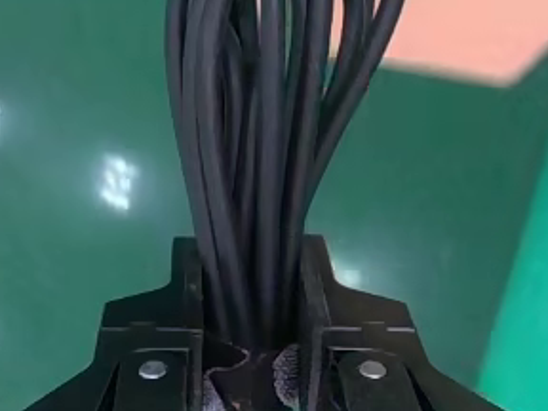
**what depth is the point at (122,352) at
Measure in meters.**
Roughly 0.128 meters.

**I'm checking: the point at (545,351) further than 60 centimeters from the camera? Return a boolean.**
False

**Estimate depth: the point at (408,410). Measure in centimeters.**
Roughly 11.2 centimeters.

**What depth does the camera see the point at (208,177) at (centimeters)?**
Roughly 15.2 centimeters.

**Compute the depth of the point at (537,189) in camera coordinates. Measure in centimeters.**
Roughly 43.2 centimeters.

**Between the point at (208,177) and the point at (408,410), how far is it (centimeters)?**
Roughly 5.9 centimeters.

